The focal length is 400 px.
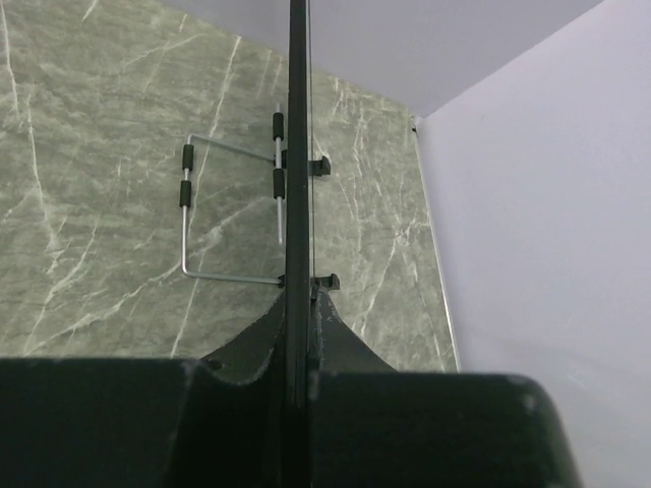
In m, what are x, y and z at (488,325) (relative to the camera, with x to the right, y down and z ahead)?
(0.253, 0.122, 0.610)

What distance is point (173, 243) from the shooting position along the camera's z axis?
0.38 m

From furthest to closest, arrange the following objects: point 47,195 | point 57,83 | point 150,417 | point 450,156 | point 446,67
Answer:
point 450,156
point 446,67
point 57,83
point 47,195
point 150,417

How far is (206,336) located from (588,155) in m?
0.52

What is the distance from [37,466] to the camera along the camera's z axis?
29mm

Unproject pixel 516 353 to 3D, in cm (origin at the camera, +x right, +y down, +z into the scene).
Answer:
(27.9, 15.5, 57.4)

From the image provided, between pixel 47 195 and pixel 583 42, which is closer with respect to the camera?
pixel 47 195

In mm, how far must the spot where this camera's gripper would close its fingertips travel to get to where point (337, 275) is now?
322

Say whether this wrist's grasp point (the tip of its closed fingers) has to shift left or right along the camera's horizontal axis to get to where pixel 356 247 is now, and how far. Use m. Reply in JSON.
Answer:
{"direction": "right", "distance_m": 0.049}

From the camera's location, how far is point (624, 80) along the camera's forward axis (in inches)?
19.28

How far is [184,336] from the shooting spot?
0.36 metres

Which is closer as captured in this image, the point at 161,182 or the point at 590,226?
the point at 161,182

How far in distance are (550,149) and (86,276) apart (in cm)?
58.6

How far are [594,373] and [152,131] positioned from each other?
1.935 ft

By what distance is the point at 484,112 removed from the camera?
0.64 m

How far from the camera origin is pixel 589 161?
0.51 metres

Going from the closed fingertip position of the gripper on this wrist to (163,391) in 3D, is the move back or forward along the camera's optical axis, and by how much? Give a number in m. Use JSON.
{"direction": "back", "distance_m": 0.116}

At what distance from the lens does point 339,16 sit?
0.50 m

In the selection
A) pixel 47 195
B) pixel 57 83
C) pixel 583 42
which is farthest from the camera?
pixel 583 42

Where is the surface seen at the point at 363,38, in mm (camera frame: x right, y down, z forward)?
(54, -283, 538)

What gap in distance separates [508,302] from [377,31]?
0.43 meters

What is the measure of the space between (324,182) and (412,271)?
0.19m

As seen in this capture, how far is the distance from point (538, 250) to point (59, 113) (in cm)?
59.1

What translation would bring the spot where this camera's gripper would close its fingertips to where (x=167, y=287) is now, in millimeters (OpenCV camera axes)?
(-138, 20, 215)

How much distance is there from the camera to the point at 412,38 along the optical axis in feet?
1.79

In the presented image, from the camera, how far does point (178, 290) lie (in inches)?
14.58

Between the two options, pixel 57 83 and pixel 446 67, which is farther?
pixel 446 67
